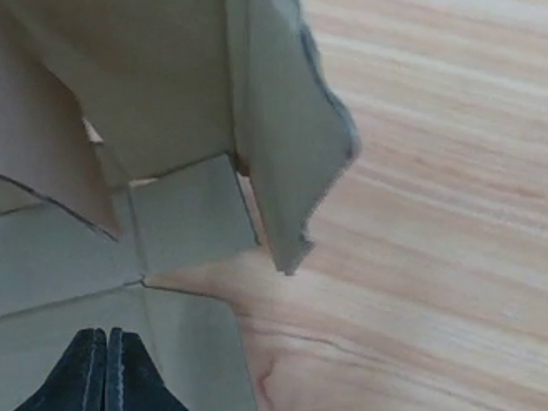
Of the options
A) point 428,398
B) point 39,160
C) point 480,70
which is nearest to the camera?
point 39,160

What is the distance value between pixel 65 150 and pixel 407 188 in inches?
4.90

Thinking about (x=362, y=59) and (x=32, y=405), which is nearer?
(x=32, y=405)

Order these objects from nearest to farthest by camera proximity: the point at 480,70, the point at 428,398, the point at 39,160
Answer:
1. the point at 39,160
2. the point at 428,398
3. the point at 480,70

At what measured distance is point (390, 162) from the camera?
21.6 cm

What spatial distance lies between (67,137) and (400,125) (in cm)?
12.6

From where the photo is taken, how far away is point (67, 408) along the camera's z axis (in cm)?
9.4

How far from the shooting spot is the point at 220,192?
8.28 inches

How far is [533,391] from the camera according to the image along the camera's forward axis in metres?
0.20

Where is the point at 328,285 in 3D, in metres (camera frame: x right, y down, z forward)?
(0.014, 0.023, 0.208)

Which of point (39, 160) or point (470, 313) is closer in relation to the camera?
point (39, 160)

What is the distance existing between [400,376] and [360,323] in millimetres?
18

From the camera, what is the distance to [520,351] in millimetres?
206

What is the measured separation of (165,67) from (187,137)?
0.165 feet

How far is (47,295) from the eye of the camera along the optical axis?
20.3 centimetres

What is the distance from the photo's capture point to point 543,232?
8.41 inches

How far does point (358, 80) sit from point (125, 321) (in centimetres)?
9.7

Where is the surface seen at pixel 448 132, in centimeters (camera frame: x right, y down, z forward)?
(4.7, -2.0, 21.8)

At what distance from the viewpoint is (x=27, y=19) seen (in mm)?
97

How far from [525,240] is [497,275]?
1.2 cm

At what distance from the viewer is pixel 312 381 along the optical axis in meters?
0.20

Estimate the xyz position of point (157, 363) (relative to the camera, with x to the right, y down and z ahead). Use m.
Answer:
(-0.033, 0.045, 0.200)

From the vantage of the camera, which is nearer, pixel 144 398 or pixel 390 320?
pixel 144 398
